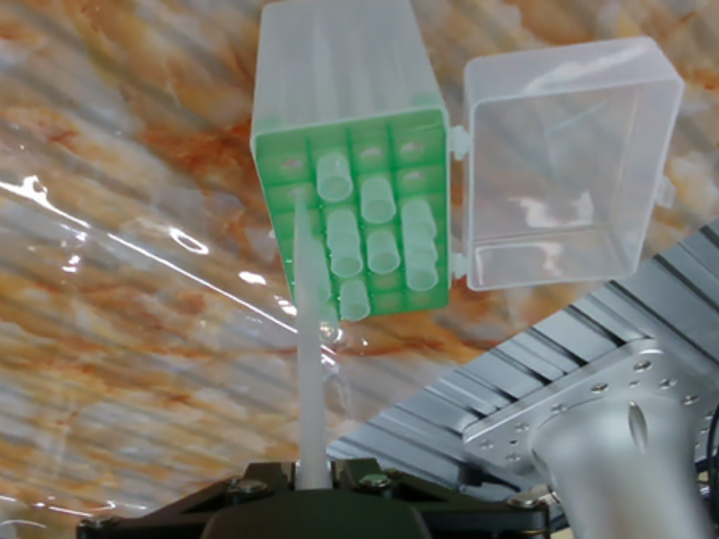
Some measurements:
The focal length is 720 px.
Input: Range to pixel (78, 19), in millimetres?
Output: around 402 millimetres
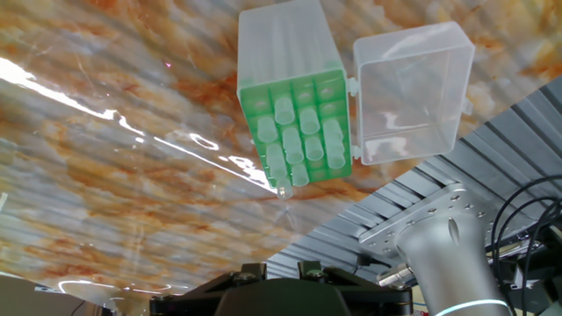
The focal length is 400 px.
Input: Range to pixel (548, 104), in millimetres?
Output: around 542 millimetres
